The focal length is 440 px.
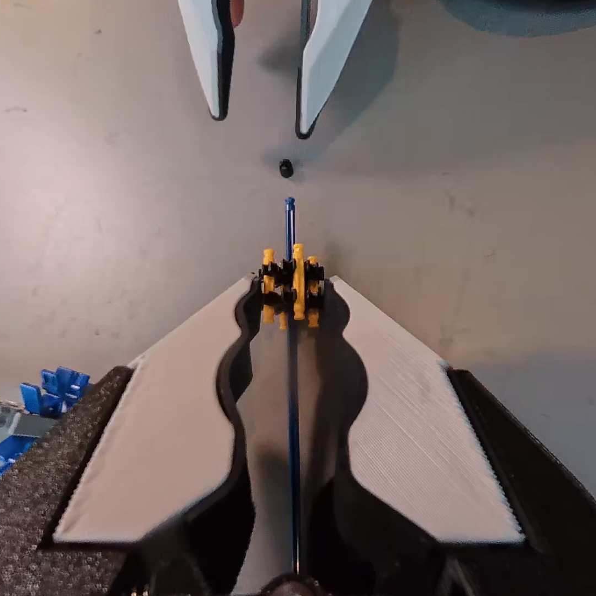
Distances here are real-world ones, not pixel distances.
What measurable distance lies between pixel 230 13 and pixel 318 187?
0.244 feet

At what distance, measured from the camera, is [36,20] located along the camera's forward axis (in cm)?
23.9

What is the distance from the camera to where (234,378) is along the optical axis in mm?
100

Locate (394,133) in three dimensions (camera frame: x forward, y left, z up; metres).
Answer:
(0.187, -0.040, 0.066)

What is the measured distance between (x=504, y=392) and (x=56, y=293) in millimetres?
174

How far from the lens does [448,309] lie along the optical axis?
15.8cm

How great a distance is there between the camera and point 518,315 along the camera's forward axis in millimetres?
154

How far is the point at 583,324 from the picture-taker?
15.0 centimetres

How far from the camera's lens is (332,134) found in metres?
0.191

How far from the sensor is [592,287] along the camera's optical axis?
15.4 centimetres

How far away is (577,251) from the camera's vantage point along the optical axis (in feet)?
0.524

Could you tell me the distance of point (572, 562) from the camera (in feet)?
0.190

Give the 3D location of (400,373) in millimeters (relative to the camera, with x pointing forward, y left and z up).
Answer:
(94, -22, -17)

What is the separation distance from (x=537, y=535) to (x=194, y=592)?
4.9cm

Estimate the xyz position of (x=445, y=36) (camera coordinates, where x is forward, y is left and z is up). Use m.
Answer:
(0.202, -0.065, 0.113)
